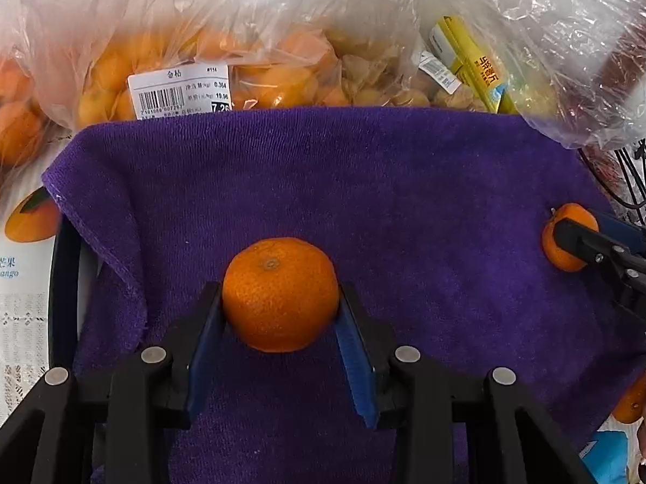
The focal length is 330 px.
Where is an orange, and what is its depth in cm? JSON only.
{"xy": [279, 289], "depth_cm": 9.9}
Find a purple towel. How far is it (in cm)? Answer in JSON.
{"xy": [426, 208], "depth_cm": 17.4}
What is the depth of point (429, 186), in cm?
18.2
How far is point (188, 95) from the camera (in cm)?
15.4
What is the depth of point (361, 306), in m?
0.097
